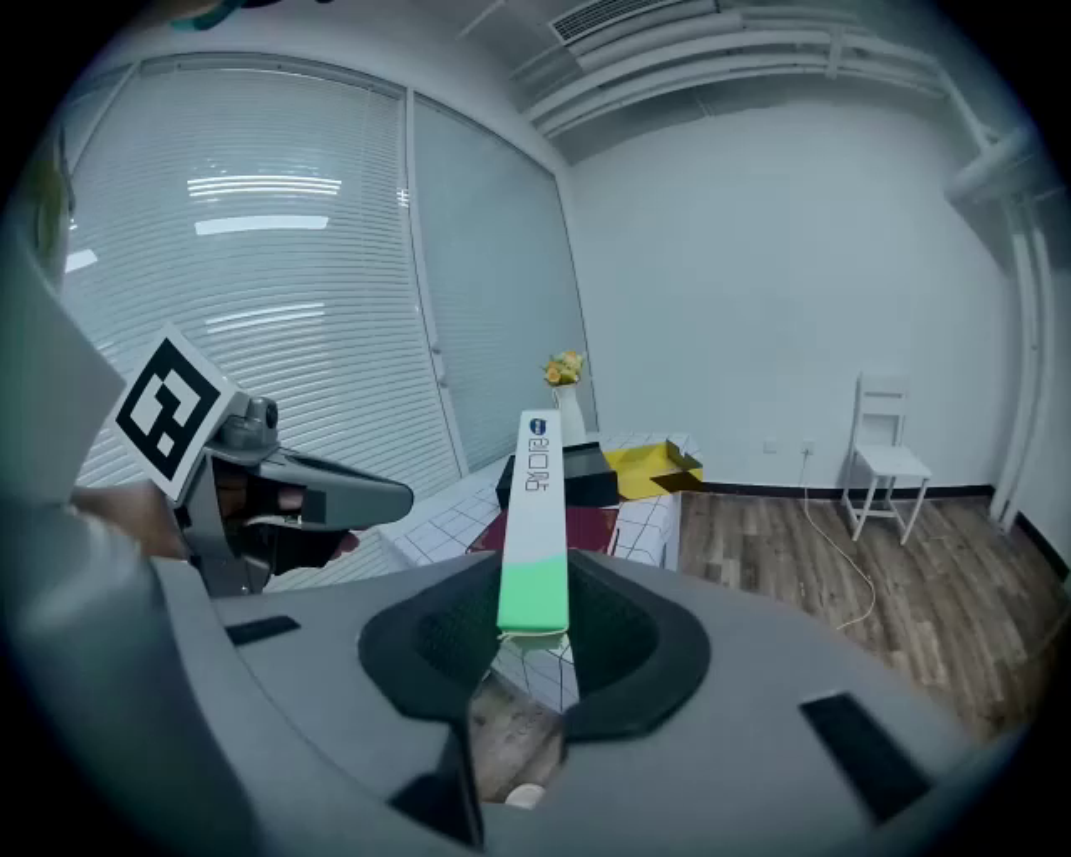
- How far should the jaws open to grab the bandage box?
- Roughly 0.9 in.
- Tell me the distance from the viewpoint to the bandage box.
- Roughly 3.8 in.
